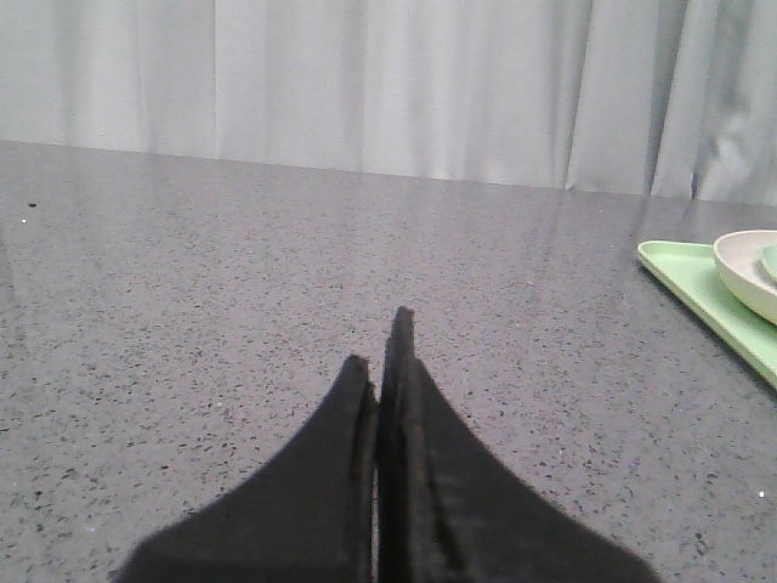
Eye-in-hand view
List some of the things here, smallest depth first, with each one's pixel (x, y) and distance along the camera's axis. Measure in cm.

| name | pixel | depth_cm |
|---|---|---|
| green cutting board | [688, 270] | 49.2 |
| white bowl | [737, 255] | 49.3 |

